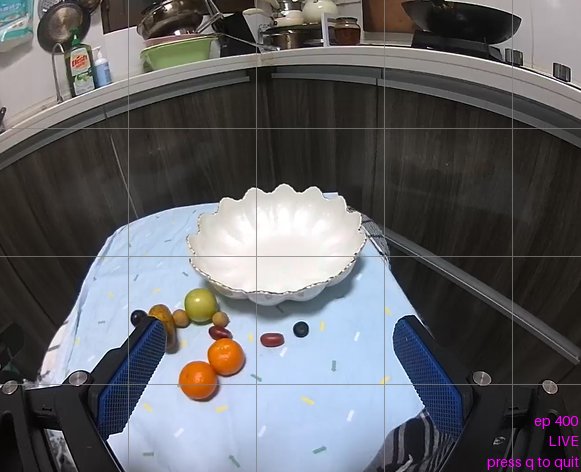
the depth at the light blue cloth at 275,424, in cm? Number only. 25.8
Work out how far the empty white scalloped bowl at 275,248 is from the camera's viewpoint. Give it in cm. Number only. 51.5
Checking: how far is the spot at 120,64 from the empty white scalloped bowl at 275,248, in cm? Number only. 101.4
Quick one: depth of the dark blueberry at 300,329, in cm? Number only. 35.8
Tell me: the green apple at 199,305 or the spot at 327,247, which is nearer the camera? green apple at 199,305
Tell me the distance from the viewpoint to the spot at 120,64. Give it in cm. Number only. 82.5
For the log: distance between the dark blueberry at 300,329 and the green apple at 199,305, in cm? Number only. 14.2
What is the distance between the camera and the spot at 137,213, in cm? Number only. 67.1
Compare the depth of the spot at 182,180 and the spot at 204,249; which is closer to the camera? spot at 204,249
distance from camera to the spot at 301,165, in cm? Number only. 77.2
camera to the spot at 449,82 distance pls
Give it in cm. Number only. 35.5
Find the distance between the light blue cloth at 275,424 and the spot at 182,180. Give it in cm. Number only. 64.5
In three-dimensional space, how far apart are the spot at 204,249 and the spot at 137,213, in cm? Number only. 34.4
